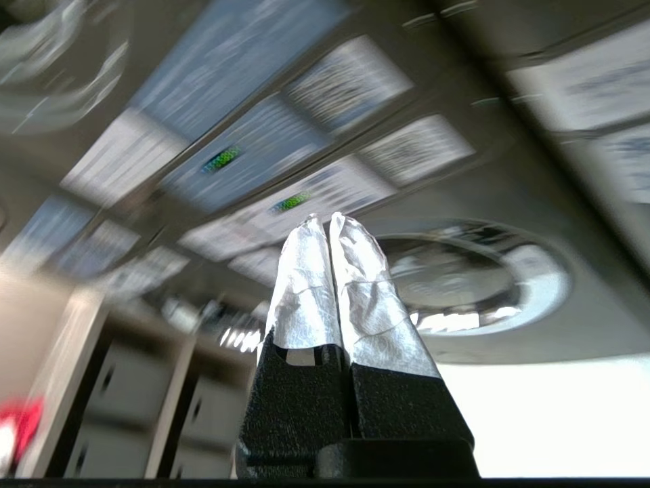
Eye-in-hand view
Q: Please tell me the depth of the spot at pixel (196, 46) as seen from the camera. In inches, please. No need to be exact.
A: 18 in
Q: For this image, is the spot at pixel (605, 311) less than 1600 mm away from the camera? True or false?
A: true
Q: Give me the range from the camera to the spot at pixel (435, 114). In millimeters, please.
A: 518 mm
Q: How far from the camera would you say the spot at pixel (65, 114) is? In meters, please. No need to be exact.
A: 0.59 m
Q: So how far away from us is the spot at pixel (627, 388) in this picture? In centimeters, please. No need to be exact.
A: 111 cm
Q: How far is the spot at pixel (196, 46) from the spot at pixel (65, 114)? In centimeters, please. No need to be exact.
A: 26 cm
